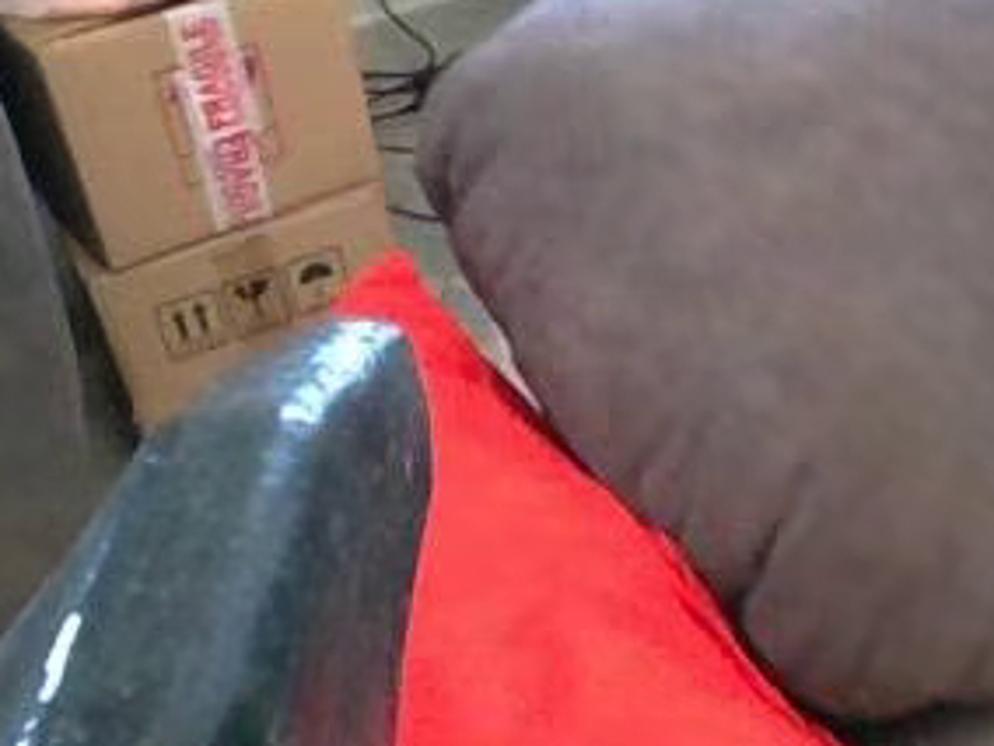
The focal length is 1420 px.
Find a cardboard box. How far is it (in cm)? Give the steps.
Position in the image: (183, 124)
Opposite edges: (162, 11), (214, 232)
Apparent size = √((214 − 162)² + (232 − 11)²) = 227 px
Physical size ≈ 16.4 cm
Depth = focal length × physical size ÷ apparent size = 1420 × 16.4 ÷ 227 = 102.6 cm
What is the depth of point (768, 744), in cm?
29.7
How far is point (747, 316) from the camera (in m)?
0.351
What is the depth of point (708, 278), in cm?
35.7
